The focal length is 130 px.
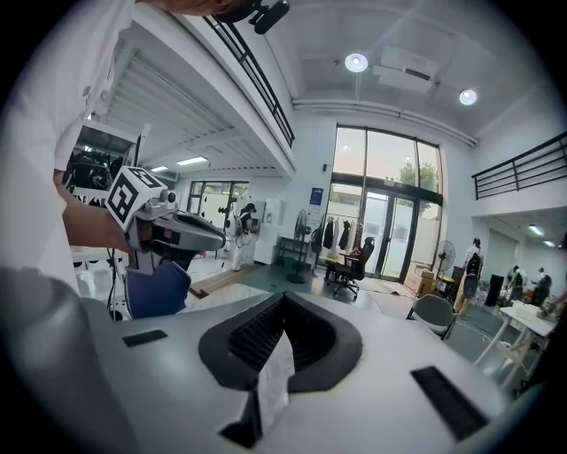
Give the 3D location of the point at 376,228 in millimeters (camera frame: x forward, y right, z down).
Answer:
(3241, 2503, 37)

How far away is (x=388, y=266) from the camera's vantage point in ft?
10.184

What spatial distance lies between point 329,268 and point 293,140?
370.2 centimetres

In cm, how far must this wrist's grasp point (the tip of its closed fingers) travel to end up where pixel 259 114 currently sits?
234.7

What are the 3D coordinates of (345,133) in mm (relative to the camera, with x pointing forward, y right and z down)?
(3458, 1888, -2898)

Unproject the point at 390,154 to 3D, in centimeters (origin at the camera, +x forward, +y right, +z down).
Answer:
(307.6, 314.0, -213.9)

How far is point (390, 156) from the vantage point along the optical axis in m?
3.078

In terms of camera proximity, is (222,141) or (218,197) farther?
(218,197)

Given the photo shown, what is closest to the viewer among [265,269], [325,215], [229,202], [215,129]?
[215,129]

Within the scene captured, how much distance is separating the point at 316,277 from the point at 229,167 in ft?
13.770

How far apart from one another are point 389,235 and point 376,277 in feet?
4.036

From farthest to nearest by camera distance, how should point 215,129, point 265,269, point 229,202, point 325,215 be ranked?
point 229,202
point 325,215
point 265,269
point 215,129

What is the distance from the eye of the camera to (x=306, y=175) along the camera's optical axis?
138.94 inches

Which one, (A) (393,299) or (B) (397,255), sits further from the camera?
(B) (397,255)

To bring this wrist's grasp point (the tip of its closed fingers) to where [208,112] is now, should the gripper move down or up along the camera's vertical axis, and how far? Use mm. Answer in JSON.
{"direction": "up", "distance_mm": 1829}

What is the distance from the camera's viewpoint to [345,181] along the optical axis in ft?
11.291

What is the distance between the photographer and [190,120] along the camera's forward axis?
1.664 metres

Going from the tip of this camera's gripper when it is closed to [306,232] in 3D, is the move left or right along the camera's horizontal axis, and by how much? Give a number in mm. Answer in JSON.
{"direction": "right", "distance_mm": 431}

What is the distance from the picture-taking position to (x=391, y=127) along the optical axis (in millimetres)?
2866

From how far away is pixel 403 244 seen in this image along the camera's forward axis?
298.6 centimetres

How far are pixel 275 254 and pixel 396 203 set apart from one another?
11.931ft

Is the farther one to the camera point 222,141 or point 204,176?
point 204,176

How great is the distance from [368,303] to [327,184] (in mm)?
2873

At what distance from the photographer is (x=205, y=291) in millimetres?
1853

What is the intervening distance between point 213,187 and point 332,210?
4334 mm

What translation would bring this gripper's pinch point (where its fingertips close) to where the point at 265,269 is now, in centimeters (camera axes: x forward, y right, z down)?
(285.7, -42.0, 90.7)

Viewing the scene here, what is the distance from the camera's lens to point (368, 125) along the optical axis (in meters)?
3.178
